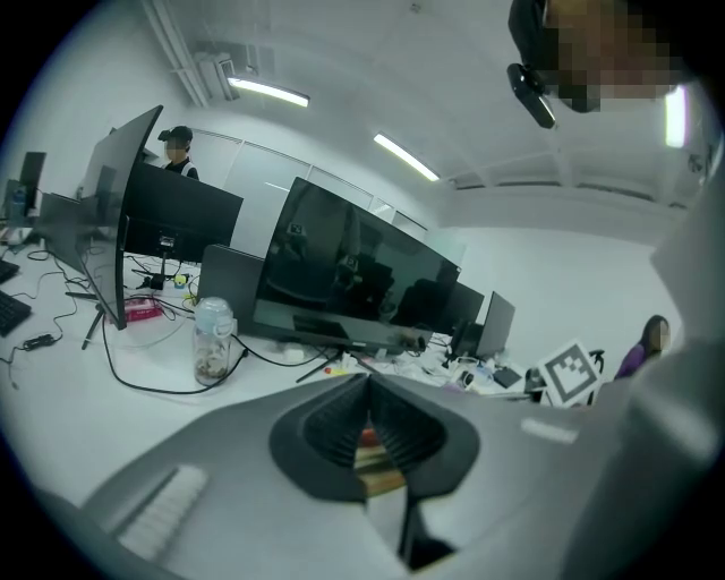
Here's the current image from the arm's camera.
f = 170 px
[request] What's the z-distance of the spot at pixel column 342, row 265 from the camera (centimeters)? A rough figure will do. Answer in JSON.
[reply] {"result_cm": 42}
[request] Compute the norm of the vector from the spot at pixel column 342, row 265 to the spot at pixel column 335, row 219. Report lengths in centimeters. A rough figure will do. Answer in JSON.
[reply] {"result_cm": 11}
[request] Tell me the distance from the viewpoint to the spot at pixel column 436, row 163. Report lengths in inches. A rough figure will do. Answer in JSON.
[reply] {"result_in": 111}
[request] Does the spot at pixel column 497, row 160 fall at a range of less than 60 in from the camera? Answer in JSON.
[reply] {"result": false}
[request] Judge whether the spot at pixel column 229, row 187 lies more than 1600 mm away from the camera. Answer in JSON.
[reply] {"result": true}
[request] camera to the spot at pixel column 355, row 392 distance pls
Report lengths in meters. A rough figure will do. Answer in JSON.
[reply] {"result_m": 0.09}
